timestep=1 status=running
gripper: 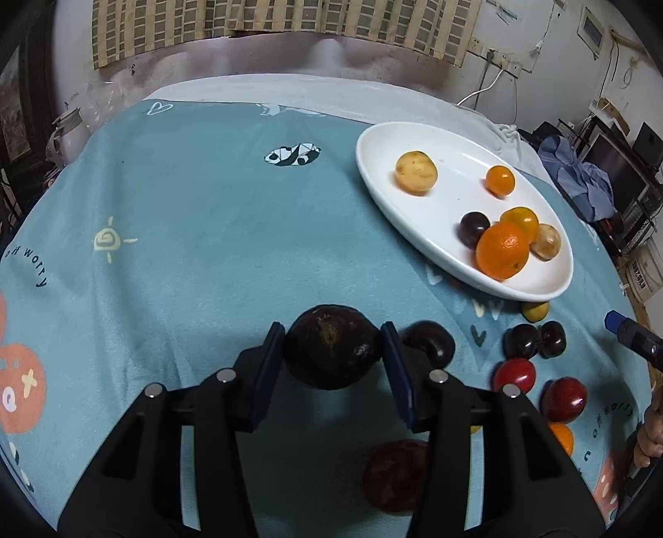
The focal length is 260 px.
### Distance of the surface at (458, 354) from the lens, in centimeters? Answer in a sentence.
The estimated depth of the surface at (458, 354) from the camera is 14.1 cm.

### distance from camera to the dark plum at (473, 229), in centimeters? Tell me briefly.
The dark plum at (473, 229) sits 17.8 cm from the camera.

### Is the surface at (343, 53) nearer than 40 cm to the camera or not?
Nope

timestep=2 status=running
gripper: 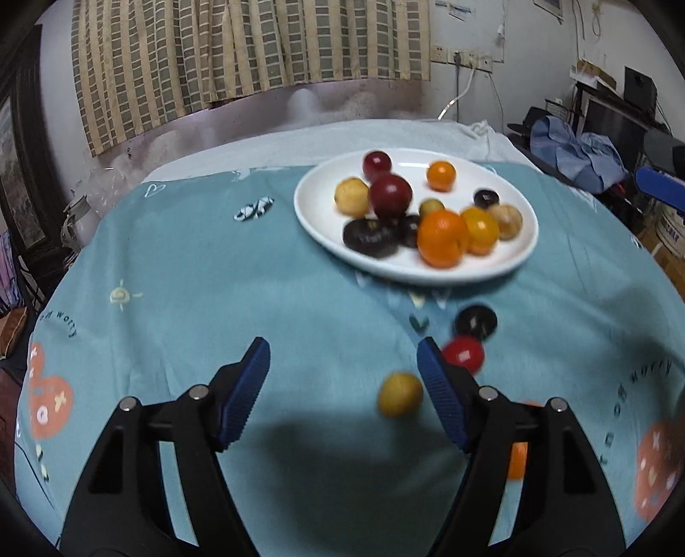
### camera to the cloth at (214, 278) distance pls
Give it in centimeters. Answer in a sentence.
The distance from the camera to the cloth at (214, 278) is 22.1 cm.

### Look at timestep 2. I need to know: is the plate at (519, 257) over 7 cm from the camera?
Yep

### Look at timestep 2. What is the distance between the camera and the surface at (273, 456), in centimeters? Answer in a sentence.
The range from the camera to the surface at (273, 456) is 12.0 cm.

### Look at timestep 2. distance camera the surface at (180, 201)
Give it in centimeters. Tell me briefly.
The camera depth at the surface at (180, 201) is 34.1 cm.

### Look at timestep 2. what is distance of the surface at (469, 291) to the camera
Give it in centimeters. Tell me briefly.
The depth of the surface at (469, 291) is 19.4 cm.

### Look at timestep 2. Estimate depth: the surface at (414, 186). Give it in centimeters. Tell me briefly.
The surface at (414, 186) sits 31.4 cm from the camera.

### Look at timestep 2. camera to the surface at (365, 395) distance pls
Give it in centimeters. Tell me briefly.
The surface at (365, 395) sits 14.6 cm from the camera.

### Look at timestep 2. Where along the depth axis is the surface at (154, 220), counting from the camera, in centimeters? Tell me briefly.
The surface at (154, 220) sits 31.3 cm from the camera.

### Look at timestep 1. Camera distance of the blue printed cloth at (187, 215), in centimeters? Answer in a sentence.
From the lens, the blue printed cloth at (187, 215) is about 17.3 cm away.

